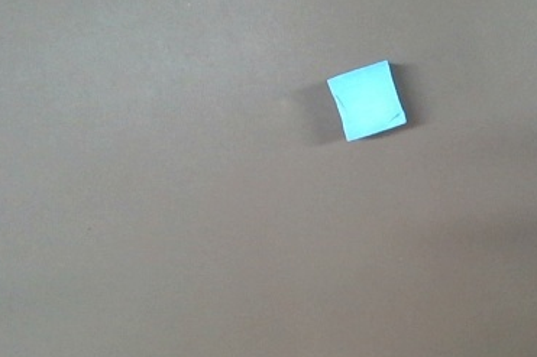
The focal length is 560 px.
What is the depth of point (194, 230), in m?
0.627
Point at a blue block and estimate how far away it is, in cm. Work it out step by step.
Pixel: (364, 93)
Endpoints: (357, 70), (377, 132)
Apparent size = √((377 - 357)² + (132 - 70)²) = 65 px
Physical size ≈ 6.6 cm
Depth = focal length · physical size / apparent size = 560 · 6.6 / 65 = 56.9 cm
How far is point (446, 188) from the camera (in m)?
0.601
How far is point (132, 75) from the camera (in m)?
0.593
